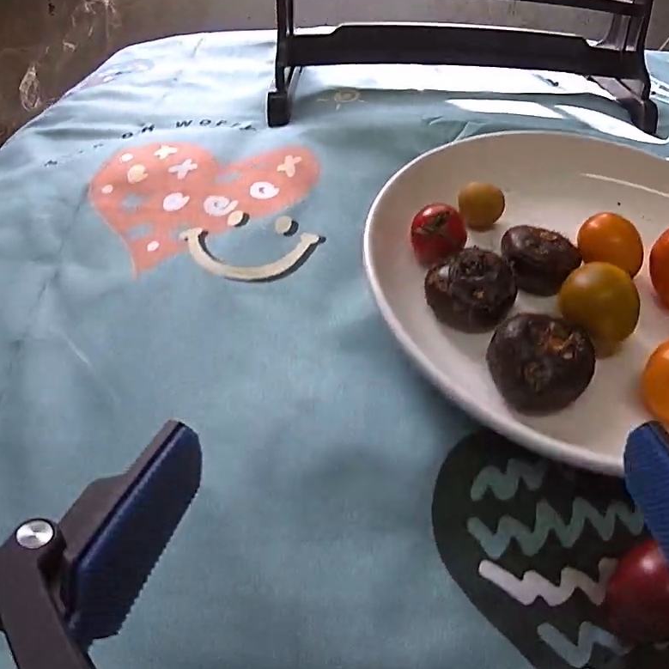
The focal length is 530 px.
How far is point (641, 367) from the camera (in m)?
0.23
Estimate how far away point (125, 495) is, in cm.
7.9
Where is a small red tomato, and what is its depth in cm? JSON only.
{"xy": [436, 231], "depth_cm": 25.6}
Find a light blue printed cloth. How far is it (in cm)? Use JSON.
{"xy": [303, 661], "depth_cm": 13.4}
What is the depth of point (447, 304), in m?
0.24
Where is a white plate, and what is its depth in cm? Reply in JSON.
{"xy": [556, 180], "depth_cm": 34.1}
